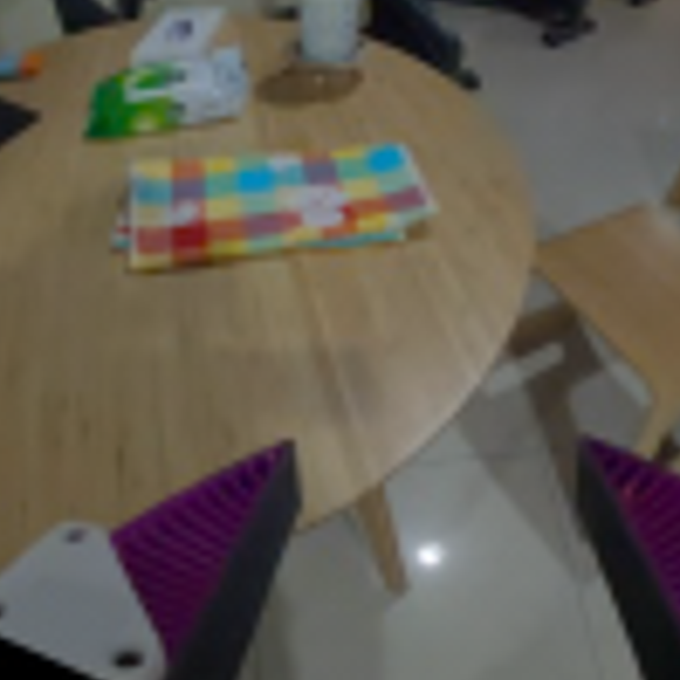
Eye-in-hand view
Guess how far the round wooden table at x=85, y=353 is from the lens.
45 centimeters.
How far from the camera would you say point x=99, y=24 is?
144 centimeters.
